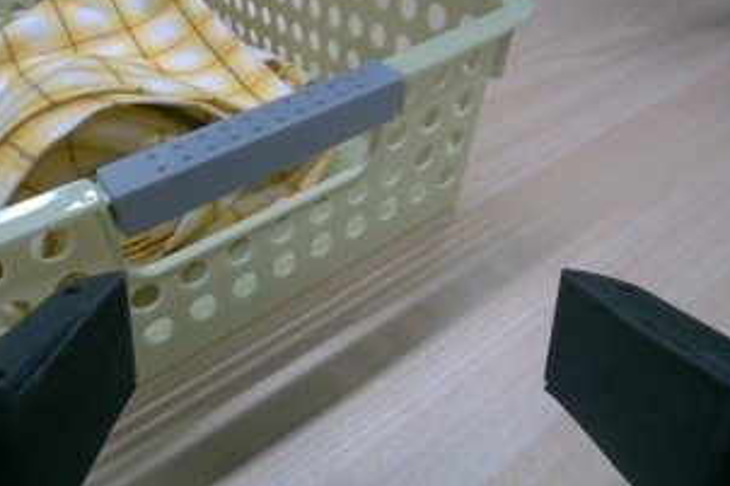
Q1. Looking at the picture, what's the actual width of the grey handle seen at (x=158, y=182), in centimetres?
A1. 1.5

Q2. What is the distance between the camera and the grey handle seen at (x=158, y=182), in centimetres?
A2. 10.8

